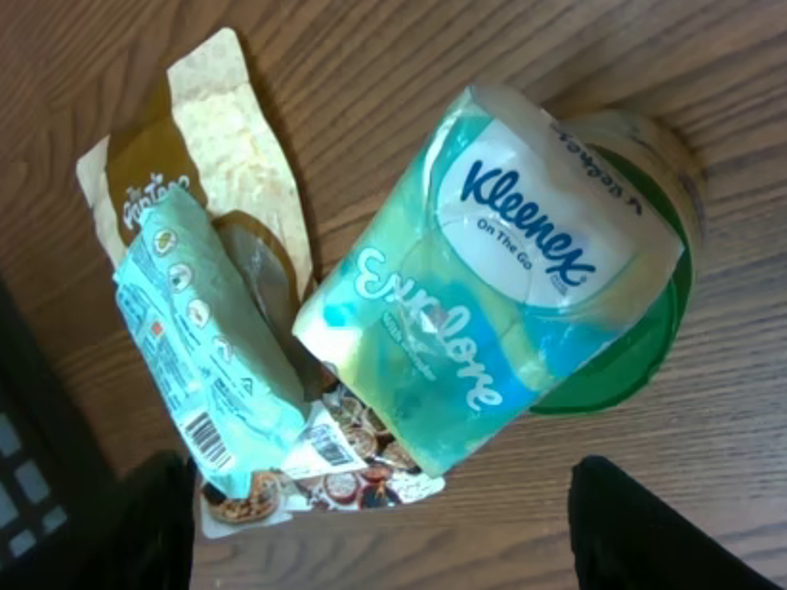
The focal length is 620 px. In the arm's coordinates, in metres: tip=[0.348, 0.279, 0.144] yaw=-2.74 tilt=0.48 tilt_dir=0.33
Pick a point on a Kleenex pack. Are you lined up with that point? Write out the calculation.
Kleenex pack: at (507, 268)
Spot straight below the gripper: (484, 367)
Offset right in the picture ≈ 0.003 m
Offset up in the picture ≈ 0.023 m
Picture right, in the arm's axes = (cos(yaw), sin(yaw)) = (cos(-2.74), sin(-2.74)) = (-0.920, -0.391)
Picture up, in the arm's axes = (-sin(yaw), cos(yaw)) = (0.391, -0.920)
Move = offset right · picture right + offset up · picture up = 0.003 · (-0.920, -0.391) + 0.023 · (0.391, -0.920) = (0.006, -0.022) m
New position = tip + move = (0.348, 0.279) + (0.006, -0.022) = (0.354, 0.257) m
Distance to move = √(0.006² + (-0.022)²) = 0.023 m
Lined up (within 0.02 m)? 0.023 ≥ 0.02, so no
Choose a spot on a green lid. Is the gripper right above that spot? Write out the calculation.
Green lid: at (617, 373)
Spot straight below the gripper: (484, 367)
Offset right in the picture ≈ 0.023 m
Offset up in the picture ≈ -0.010 m
Picture right, in the arm's axes = (cos(yaw), sin(yaw)) = (cos(-2.74), sin(-2.74)) = (-0.920, -0.391)
Picture up, in the arm's axes = (-sin(yaw), cos(yaw)) = (0.391, -0.920)
Move = offset right · picture right + offset up · picture up = 0.023 · (-0.920, -0.391) + (-0.010) · (0.391, -0.920) = (-0.025, 0.000) m
New position = tip + move = (0.348, 0.279) + (-0.025, 0.000) = (0.323, 0.279) m
Distance to move = √((-0.025)² + 0.000²) = 0.025 m
Lined up (within 0.02 m)? 0.025 ≥ 0.02, so no
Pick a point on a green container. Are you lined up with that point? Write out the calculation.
Green container: at (635, 144)
Spot straight below the gripper: (484, 367)
Offset right in the picture ≈ 0.015 m
Offset up in the picture ≈ 0.035 m
Picture right, in the arm's axes = (cos(yaw), sin(yaw)) = (cos(-2.74), sin(-2.74)) = (-0.920, -0.391)
Picture up, in the arm's axes = (-sin(yaw), cos(yaw)) = (0.391, -0.920)
Move = offset right · picture right + offset up · picture up = 0.015 · (-0.920, -0.391) + 0.035 · (0.391, -0.920) = (0.000, -0.038) m
New position = tip + move = (0.348, 0.279) + (0.000, -0.038) = (0.348, 0.241) m
Distance to move = √(0.000² + (-0.038)²) = 0.038 m
Lined up (within 0.02 m)? 0.038 ≥ 0.02, so no
